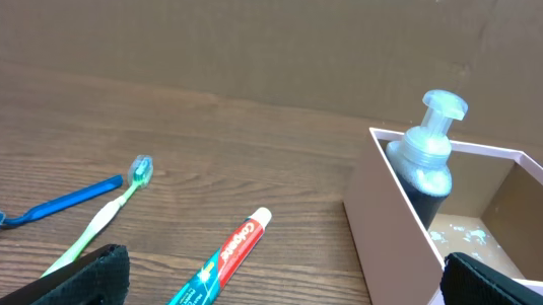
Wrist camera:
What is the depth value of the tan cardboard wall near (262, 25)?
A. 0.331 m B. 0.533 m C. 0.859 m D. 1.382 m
B
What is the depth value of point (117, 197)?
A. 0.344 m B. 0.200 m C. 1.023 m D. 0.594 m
A
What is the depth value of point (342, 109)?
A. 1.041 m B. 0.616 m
B
